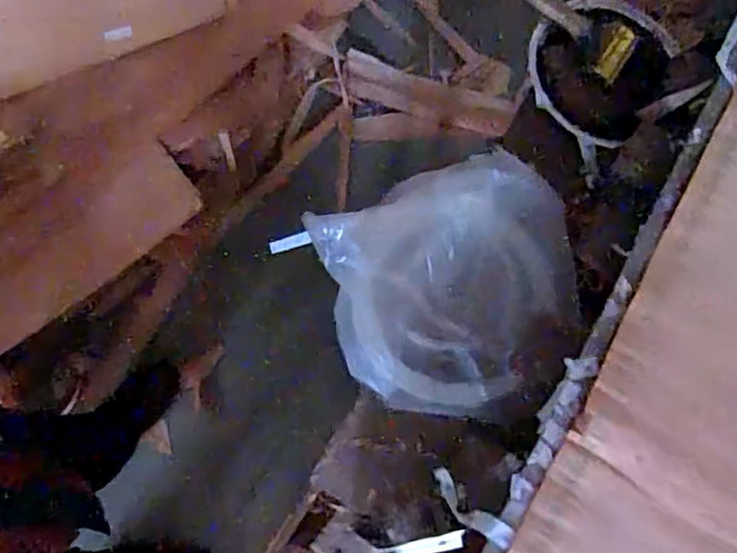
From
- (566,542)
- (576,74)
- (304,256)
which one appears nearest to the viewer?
(566,542)

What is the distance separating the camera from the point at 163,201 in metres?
1.076

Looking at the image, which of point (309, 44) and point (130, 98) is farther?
point (309, 44)

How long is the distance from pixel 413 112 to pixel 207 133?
531 millimetres

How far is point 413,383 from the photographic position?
1.986ft

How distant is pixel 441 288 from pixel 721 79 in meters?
0.306

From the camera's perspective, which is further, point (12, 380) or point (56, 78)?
point (12, 380)

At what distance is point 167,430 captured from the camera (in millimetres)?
1161

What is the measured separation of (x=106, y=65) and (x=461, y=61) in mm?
837

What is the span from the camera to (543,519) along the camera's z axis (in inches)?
17.37

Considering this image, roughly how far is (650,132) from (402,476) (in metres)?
0.416

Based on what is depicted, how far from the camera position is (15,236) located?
876 mm

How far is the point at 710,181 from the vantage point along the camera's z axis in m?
0.551

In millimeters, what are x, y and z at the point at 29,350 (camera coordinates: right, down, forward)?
(-565, 124, 1047)

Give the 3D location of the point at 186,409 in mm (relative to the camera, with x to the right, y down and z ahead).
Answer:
(-334, 244, 1170)

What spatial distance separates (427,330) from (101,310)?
0.719m

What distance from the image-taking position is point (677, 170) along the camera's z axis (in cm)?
56.2

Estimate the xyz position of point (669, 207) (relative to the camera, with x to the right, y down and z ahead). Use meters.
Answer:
(0.240, -0.055, 0.538)

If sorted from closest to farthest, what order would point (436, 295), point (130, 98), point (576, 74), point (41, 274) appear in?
point (436, 295) → point (576, 74) → point (41, 274) → point (130, 98)

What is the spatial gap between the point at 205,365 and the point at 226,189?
1.077 feet

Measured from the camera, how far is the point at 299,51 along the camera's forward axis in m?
1.286

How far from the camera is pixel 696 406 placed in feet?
1.581
